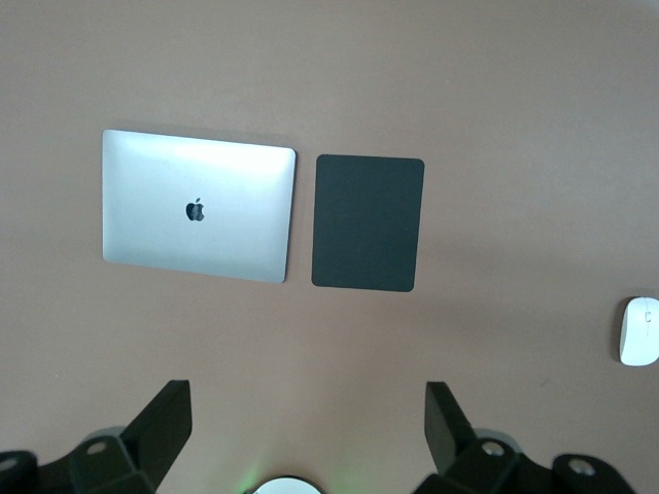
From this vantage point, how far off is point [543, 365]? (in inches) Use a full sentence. By my estimate, point [543, 365] is 25.6 in from the camera.
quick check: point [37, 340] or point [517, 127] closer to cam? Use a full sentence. When point [37, 340] and point [517, 127] are compared by distance to the camera, the closer is point [517, 127].
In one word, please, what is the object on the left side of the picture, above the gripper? Laptop
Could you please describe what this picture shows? A closed silver laptop, a dark rectangular pad and a white mouse lie on a plain beige-brown surface, with black gripper parts and part of a round white object at the bottom edge.
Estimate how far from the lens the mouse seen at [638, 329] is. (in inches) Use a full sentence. The distance between the lens and the mouse seen at [638, 329] is 24.0 in.
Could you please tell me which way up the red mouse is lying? The mouse is actually white, not red.
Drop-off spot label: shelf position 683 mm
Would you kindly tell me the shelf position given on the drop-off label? The shelf position given is 683 mm.
